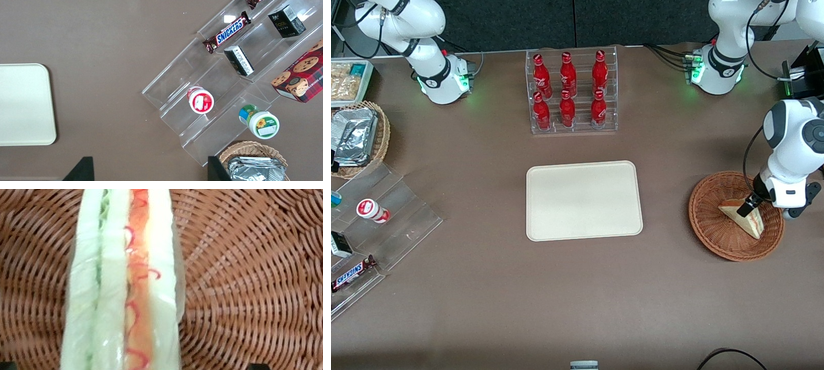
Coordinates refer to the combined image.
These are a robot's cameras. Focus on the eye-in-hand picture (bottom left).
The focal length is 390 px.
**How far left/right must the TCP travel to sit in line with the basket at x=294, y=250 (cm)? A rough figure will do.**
10 cm to the right.

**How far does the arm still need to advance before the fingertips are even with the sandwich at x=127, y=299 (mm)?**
About 12 mm.

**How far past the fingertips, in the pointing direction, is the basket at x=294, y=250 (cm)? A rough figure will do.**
About 10 cm.

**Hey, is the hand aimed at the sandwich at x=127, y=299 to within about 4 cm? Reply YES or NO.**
YES.

